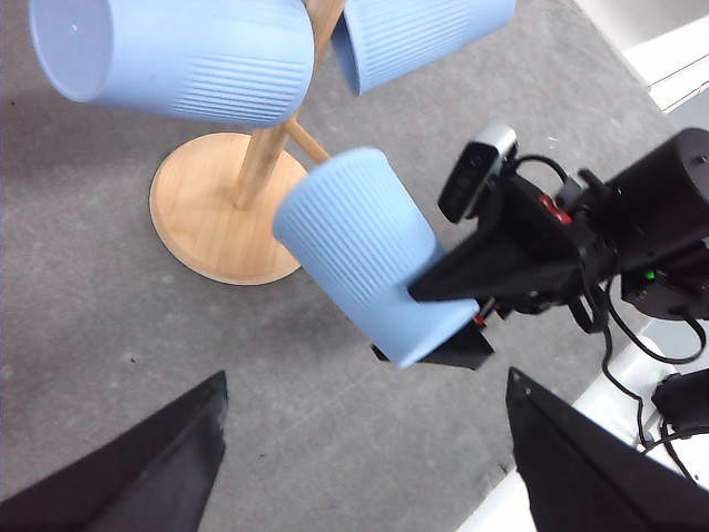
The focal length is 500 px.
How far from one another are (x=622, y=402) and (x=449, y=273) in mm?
404

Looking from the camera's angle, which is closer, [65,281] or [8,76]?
[65,281]

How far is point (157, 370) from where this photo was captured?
0.393m

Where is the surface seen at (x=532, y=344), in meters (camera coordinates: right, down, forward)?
(0.188, 0.083, 0.529)

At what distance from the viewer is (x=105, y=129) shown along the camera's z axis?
0.457m

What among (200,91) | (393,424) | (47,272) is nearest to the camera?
(200,91)

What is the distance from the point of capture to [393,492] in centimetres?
41.8

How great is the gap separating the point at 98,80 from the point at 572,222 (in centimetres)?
23.7

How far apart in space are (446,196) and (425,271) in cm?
8.7

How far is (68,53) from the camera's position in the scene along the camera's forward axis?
20.9cm

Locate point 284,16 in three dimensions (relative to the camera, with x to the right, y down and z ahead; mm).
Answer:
(-35, -125, 255)

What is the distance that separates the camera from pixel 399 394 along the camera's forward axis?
1.489ft

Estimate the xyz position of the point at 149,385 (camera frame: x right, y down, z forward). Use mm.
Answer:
(-154, 90, 386)

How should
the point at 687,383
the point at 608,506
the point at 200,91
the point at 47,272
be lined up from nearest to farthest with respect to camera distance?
the point at 608,506
the point at 200,91
the point at 47,272
the point at 687,383

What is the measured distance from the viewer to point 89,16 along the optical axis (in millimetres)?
196

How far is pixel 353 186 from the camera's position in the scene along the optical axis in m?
0.249

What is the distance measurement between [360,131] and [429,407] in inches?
11.93

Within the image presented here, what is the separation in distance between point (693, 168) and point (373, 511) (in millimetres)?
329

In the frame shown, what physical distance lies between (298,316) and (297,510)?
154 millimetres

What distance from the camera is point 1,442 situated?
342mm

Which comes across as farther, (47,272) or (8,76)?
(8,76)

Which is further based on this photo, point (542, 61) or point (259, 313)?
point (542, 61)

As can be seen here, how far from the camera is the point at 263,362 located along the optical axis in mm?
423
